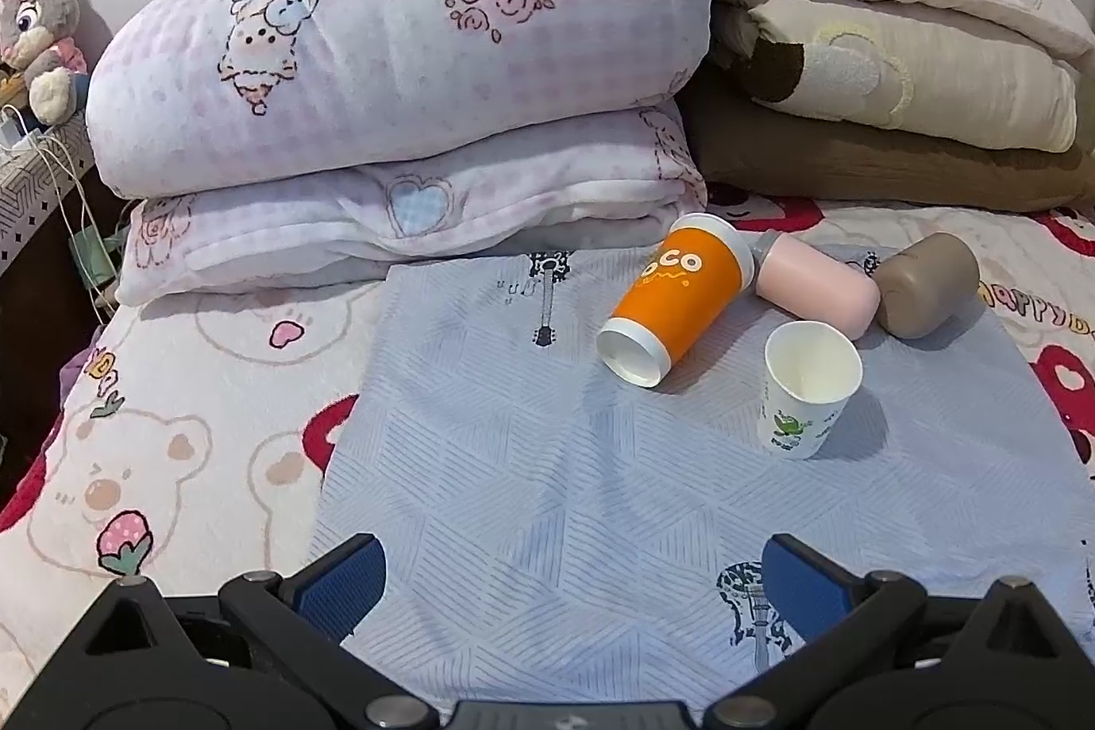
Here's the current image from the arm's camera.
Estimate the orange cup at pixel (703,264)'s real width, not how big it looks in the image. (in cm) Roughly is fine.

About 6cm.

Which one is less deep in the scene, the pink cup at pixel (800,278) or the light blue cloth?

The light blue cloth.

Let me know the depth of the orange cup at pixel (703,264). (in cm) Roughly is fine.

About 44cm.

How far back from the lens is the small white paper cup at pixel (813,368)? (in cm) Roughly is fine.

About 38cm.

